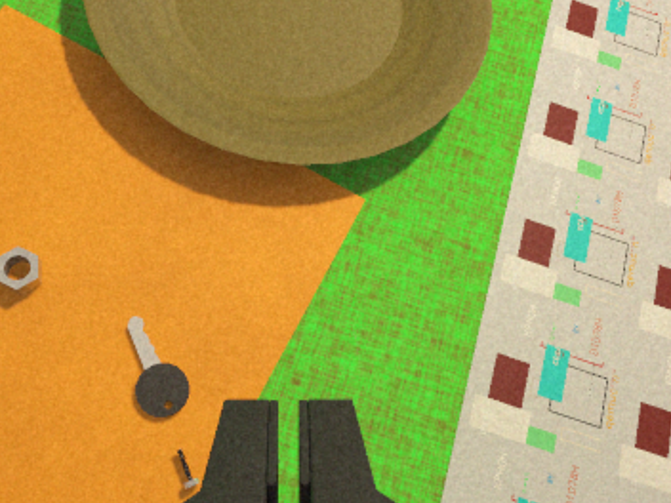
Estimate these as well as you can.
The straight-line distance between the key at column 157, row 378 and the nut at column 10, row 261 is 9.2 centimetres.
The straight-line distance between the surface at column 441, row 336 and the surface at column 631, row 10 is 113.4 centimetres.
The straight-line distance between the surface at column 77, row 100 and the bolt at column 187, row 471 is 20.6 centimetres.
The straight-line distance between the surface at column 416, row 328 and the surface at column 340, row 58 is 16.4 centimetres.
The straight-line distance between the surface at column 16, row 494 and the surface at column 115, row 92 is 21.2 centimetres.
